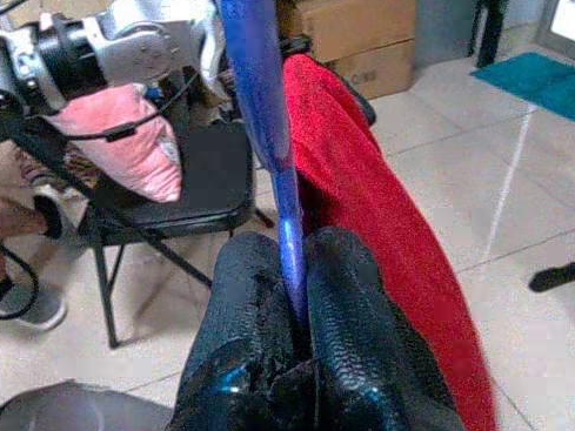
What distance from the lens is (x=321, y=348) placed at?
0.063m

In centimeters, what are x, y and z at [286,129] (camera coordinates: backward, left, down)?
(-6.7, 0.0, -1.2)

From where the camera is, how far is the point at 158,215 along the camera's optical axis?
0.946 meters

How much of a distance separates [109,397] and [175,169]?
0.637 m

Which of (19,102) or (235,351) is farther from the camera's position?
(19,102)

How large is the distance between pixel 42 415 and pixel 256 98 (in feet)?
1.218

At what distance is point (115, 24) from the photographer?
1.194 feet

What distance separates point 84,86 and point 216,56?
4.48 inches

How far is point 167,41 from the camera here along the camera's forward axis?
374 millimetres

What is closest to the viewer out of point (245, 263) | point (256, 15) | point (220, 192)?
point (256, 15)

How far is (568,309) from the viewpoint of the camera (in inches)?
43.88

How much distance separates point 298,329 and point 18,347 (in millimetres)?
1321

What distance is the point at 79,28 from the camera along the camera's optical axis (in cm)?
36.7

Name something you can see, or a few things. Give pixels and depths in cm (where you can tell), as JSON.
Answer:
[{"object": "black chair", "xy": [215, 175], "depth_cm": 101.2}, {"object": "pink cushion", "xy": [118, 139]}, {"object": "blue hanger", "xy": [252, 85]}, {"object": "red T-shirt", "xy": [382, 214]}]

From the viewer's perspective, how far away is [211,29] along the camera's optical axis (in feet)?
1.200

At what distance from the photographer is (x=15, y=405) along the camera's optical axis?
13.89 inches

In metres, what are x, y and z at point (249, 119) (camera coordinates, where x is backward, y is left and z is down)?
(-0.066, 0.005, -0.013)

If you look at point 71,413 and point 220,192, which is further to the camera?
point 220,192
